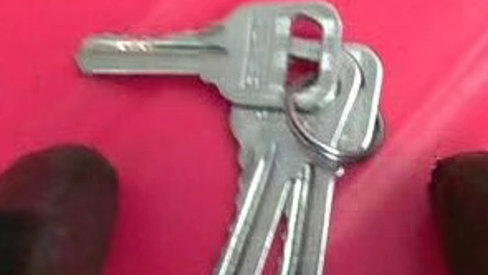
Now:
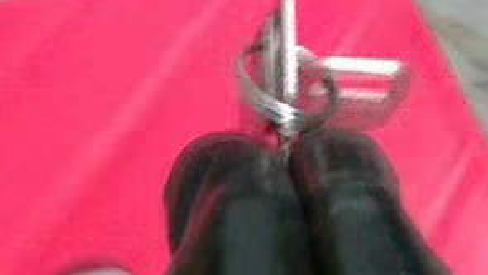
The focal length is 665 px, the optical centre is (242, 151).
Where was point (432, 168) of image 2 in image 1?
out of view
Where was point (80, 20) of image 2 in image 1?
out of view
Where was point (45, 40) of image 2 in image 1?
out of view
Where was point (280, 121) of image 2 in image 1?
out of view
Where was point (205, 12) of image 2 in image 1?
out of view
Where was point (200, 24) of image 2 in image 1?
out of view
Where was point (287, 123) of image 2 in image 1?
out of view
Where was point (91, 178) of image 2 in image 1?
out of view
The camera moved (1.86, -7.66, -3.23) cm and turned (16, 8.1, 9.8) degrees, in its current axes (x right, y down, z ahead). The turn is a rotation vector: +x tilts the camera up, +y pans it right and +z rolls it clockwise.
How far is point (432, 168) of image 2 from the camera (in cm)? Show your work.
In image 1: out of view, so can't triangulate
Depth ≈ 20.0 cm
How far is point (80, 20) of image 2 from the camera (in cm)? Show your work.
In image 1: out of view, so can't triangulate
Depth ≈ 23.6 cm
